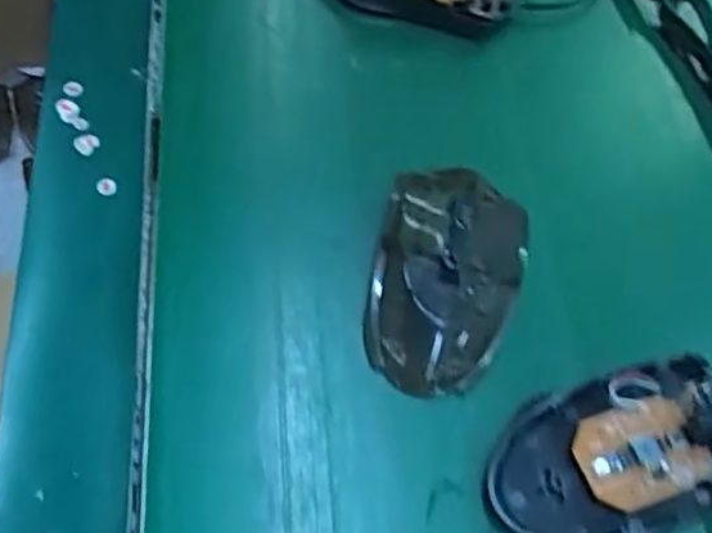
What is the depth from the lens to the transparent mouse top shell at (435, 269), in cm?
32.7
